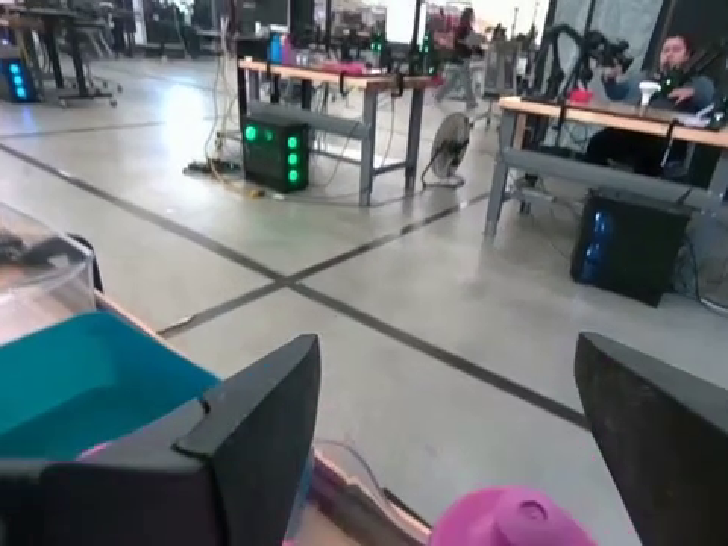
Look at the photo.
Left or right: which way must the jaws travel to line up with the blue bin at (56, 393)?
left
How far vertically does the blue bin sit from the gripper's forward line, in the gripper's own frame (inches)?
down: 7 in
